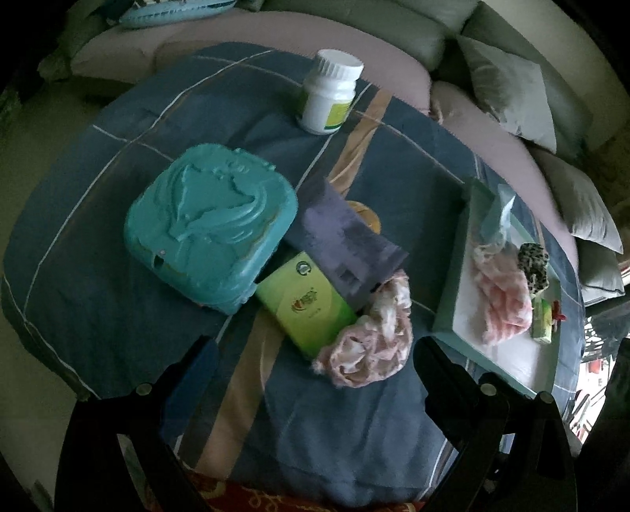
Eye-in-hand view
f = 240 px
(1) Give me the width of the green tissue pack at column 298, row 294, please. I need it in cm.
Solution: 6.2 centimetres
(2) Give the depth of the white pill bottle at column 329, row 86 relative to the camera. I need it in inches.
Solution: 7.5 inches
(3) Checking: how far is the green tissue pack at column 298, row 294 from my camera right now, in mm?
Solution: 164 millimetres
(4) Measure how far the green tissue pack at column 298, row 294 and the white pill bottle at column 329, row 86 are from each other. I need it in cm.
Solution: 20.5 centimetres
